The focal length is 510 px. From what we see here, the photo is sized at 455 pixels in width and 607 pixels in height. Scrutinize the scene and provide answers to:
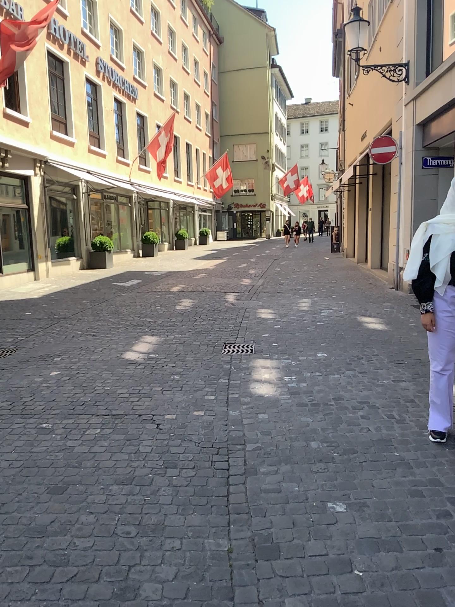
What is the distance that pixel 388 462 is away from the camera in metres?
2.93

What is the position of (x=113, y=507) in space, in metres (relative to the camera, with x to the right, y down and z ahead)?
(-0.57, 1.03, 2.53)

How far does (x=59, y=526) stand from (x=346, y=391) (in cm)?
258

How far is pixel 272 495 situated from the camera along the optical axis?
264cm

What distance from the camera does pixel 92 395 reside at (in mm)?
4223

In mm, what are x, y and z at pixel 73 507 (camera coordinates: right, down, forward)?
(-774, 1026, 2525)

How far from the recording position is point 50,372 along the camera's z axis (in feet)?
16.1

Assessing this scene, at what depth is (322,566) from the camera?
6.82ft

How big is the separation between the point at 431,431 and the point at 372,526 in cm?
89

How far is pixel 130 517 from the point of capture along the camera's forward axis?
2449mm

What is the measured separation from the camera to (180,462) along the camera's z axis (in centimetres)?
303

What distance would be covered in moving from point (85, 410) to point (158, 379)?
95 centimetres

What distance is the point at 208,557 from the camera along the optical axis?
2162mm

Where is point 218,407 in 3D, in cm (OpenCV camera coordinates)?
(-8, 83, 397)

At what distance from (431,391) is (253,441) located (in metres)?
1.15

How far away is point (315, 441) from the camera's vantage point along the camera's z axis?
10.8 ft

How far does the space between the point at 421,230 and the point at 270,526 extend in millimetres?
1903

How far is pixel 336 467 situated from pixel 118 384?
2312 millimetres
